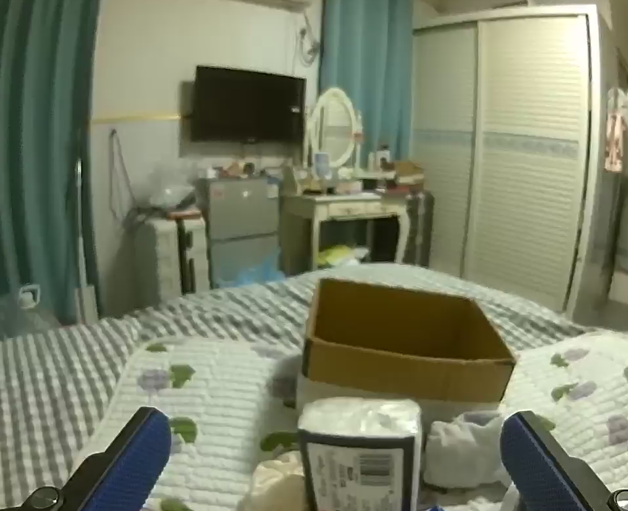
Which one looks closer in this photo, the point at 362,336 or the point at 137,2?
the point at 362,336

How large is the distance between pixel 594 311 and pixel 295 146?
94.97 inches

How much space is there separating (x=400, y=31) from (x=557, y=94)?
1.309 metres

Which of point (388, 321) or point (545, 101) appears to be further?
point (545, 101)

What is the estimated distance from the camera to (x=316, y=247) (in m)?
2.242

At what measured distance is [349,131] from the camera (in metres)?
2.642

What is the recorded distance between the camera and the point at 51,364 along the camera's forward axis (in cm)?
43.5

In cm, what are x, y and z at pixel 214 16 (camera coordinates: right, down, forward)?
(-58.1, -140.1, 200.9)

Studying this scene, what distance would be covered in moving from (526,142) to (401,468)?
250.6cm

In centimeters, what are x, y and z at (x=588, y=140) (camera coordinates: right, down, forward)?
(158.0, -71.8, 189.9)

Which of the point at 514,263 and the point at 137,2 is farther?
the point at 514,263

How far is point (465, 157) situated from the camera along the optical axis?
263.0cm

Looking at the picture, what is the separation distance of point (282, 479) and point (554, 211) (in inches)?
94.69

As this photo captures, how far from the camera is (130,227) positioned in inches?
78.76

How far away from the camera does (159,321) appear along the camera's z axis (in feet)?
1.903

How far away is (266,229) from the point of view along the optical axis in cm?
210.4

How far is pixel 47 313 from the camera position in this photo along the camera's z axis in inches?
55.69

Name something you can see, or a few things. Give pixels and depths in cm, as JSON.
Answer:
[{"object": "open cardboard box", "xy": [405, 340], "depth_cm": 54.4}, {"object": "white sock", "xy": [464, 449], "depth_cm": 30.6}, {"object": "cream cloth ball", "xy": [274, 491], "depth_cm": 27.2}, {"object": "flowered quilt", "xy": [218, 383], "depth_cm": 45.0}, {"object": "upright tissue pack", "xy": [360, 465], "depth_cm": 24.1}]
